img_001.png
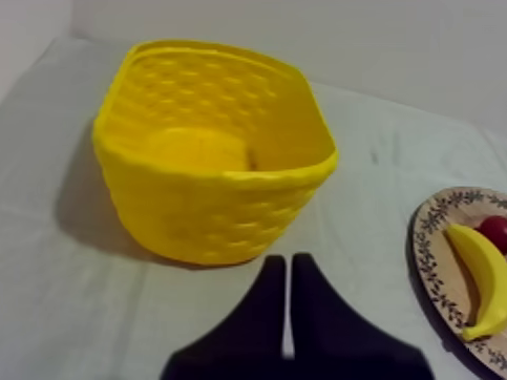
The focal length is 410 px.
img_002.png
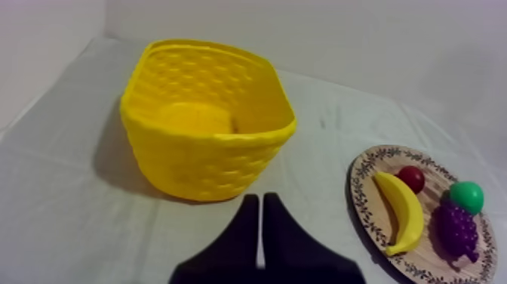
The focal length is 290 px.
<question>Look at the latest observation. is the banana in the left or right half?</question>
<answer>right</answer>
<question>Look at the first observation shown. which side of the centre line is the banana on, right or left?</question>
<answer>right</answer>
